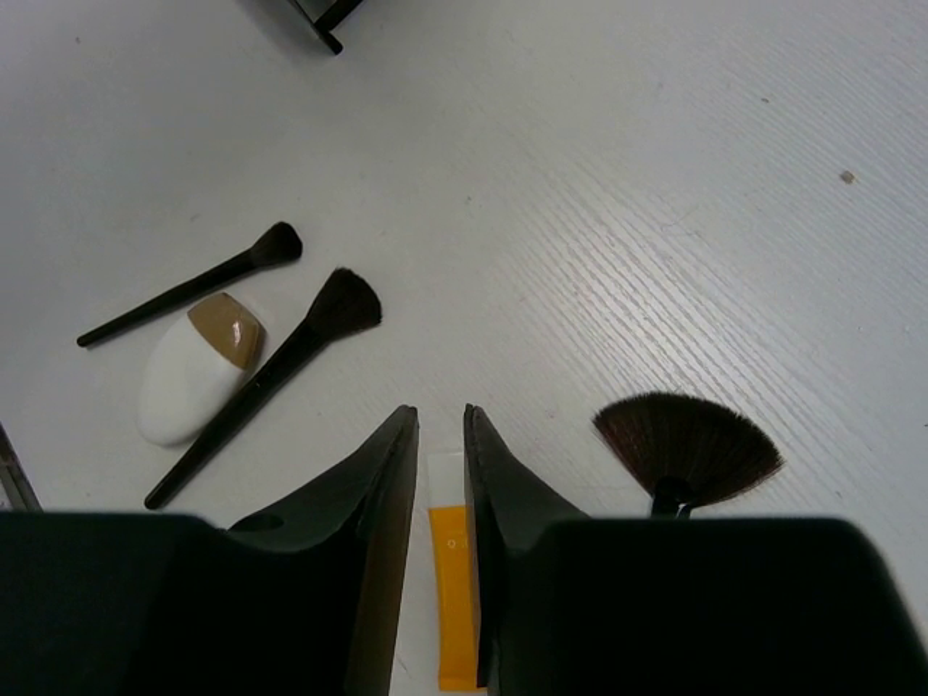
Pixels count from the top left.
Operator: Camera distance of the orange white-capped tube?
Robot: 28.2 centimeters
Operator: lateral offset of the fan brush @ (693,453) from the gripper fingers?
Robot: 10.9 centimeters to the right
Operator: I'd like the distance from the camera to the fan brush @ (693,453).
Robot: 25.4 centimeters
